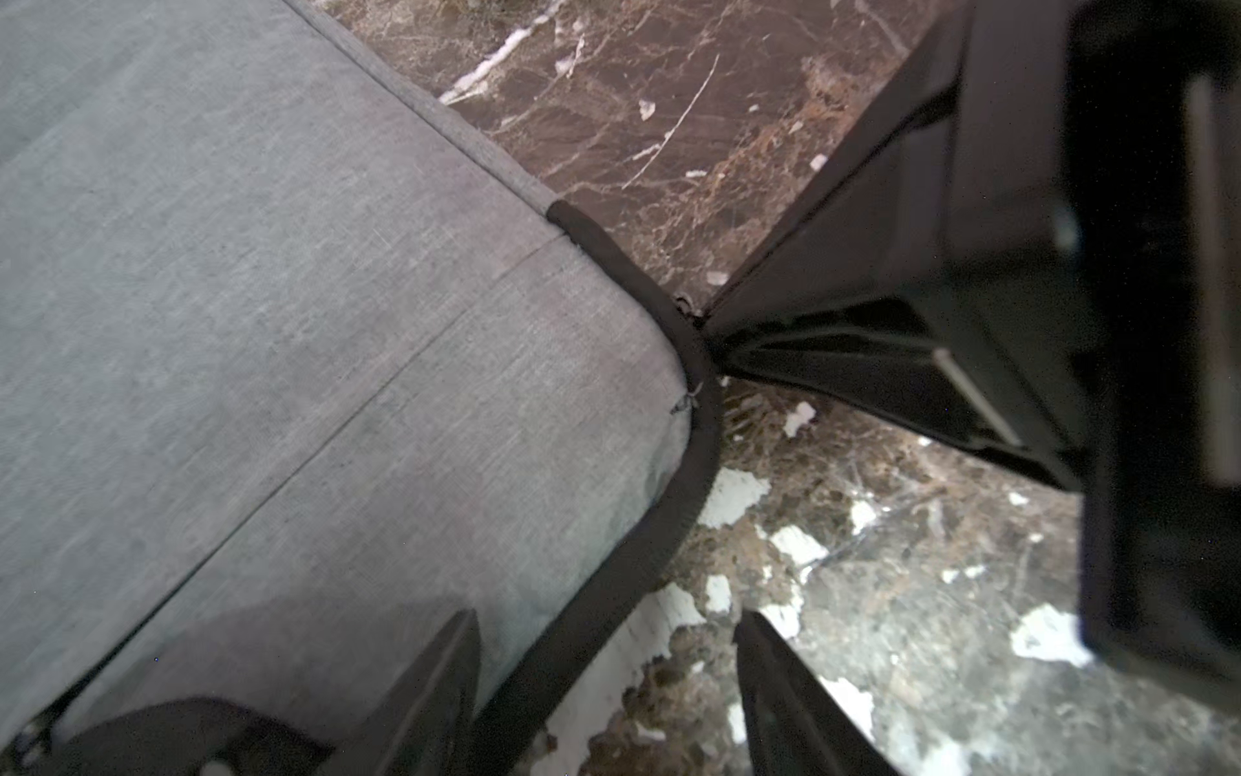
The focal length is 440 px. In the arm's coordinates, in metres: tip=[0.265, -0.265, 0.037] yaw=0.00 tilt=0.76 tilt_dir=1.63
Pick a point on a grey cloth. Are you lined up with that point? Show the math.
Grey cloth: pixel (338, 394)
Spot straight below the gripper: (608, 627)
Offset right in the picture ~ -0.065 m
Offset up in the picture ~ 0.050 m
Picture right, in the arm's axes = (cos(yaw), sin(yaw)) = (cos(0.00), sin(0.00)) = (1.000, 0.000)
Picture up, in the arm's axes = (-sin(yaw), cos(yaw)) = (0.000, 1.000)
Move = offset right * picture right + offset up * picture up = -0.065 * (1.000, 0.000) + 0.050 * (0.000, 1.000) = (-0.065, 0.050) m
New position = tip + move = (0.265, -0.265) + (-0.065, 0.050) = (0.200, -0.215) m
Length of the move = sqrt((-0.065)**2 + 0.050**2) = 0.082 m
Lined up (within 0.02 m)? 0.082 >= 0.02, so no
